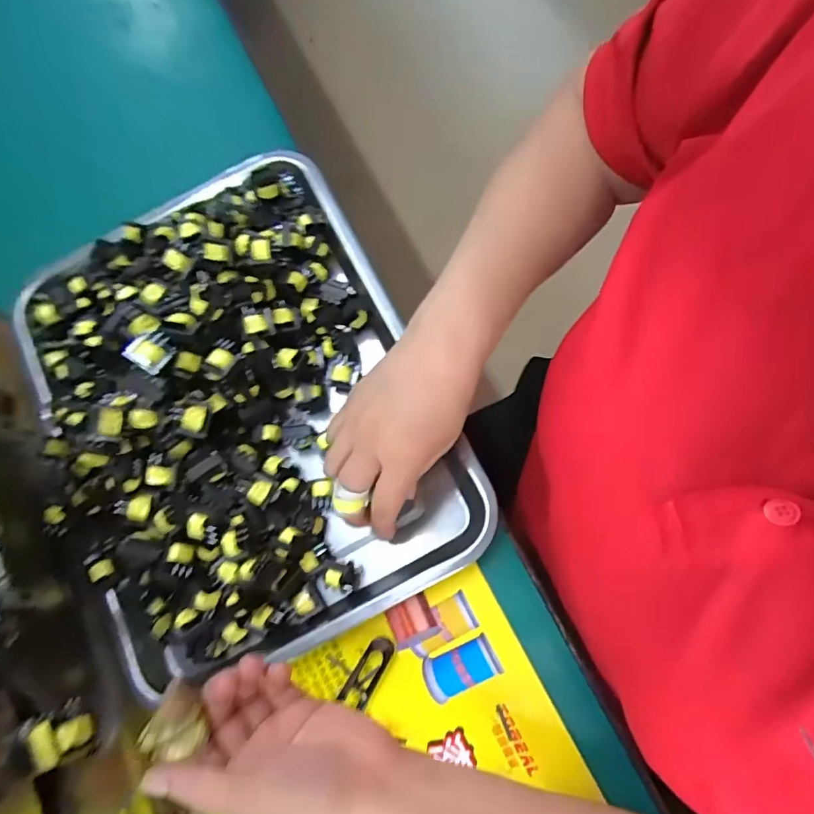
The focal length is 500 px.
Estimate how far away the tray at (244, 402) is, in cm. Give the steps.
Edges: (124, 224), (339, 635)
True span ≈ 34.2 cm
Apparent span = √((339 − 124)² + (635 − 224)²) = 464 px
Distance = focal length × true span ÷ apparent span = 500 × 34.2 ÷ 464 = 36.9 cm
